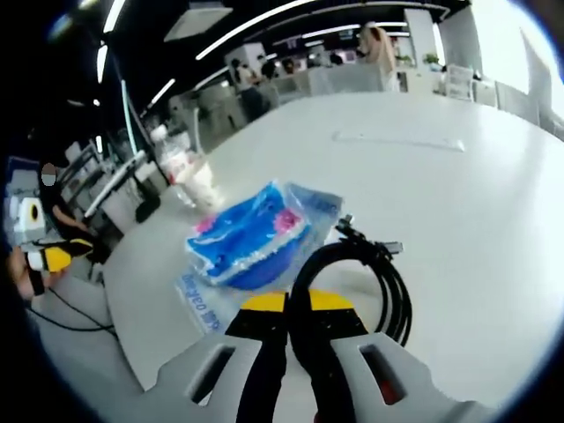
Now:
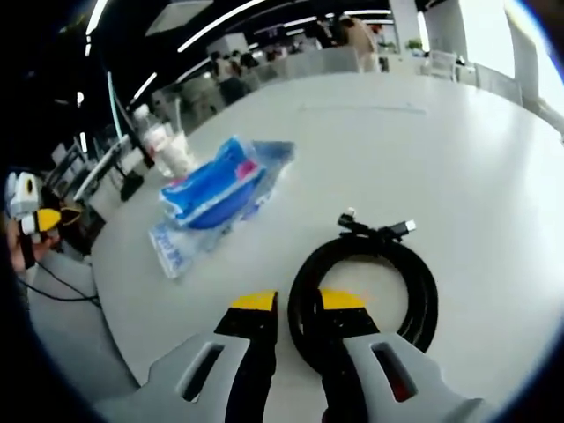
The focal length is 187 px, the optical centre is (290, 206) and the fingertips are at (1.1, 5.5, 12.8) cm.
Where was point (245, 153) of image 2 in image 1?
[285, 202]
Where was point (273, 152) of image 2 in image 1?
[318, 203]
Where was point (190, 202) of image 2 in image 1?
[223, 255]
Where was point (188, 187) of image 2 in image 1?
[219, 239]
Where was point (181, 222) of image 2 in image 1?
[214, 280]
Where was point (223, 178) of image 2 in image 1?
[260, 230]
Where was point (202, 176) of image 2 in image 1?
[236, 228]
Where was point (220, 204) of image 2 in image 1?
[261, 263]
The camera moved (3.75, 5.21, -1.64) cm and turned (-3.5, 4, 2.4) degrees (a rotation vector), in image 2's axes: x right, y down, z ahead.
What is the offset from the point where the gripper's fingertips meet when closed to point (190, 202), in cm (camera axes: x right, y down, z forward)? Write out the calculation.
In image 1: (223, 255)
Lens distortion: too large to triangulate
Depth ≈ 21.0 cm
Right of the camera ≈ -12.5 cm
Down from the camera ≈ -0.5 cm
Offset = (right, down, depth) - fingertips = (-12.5, -0.5, 21.0) - (1.1, 5.5, 12.8) = (-13.6, -6.0, 8.2) cm
Between the fingers? no
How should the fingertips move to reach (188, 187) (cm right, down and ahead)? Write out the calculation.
In image 1: (219, 239)
Lens distortion: too large to triangulate
Depth ≈ 20.6 cm
Right of the camera ≈ -12.7 cm
Down from the camera ≈ -2.4 cm
Offset = (right, down, depth) - fingertips = (-12.7, -2.4, 20.6) - (1.1, 5.5, 12.8) = (-13.8, -7.9, 7.8) cm
Between the fingers? no
